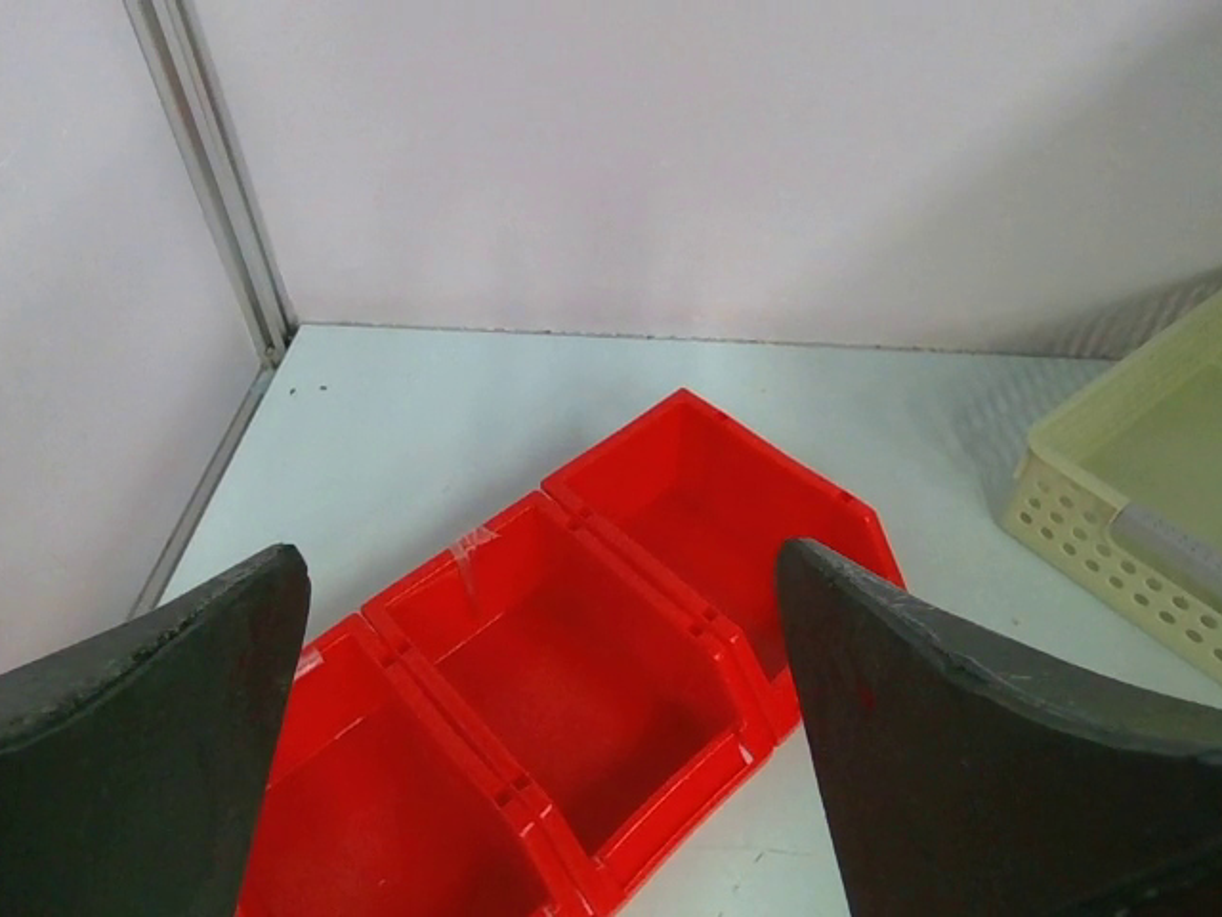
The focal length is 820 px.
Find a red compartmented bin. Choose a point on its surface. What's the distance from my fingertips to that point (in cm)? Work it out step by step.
Where the fingertips would meet: at (537, 565), depth ≈ 14.9 cm
Red compartmented bin: at (589, 682), depth ≈ 46.2 cm
Forward = object depth − fingertip depth = 46.2 − 14.9 = 31.3 cm
Right of the fingertips ≈ 2.6 cm
Down from the fingertips ≈ 10.7 cm
Total distance = √(forward² + right² + down²) = √(31.3² + 2.6² + 10.7²) = 33.2 cm
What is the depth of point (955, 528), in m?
0.53
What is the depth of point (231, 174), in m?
0.62
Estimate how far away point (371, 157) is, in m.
0.61
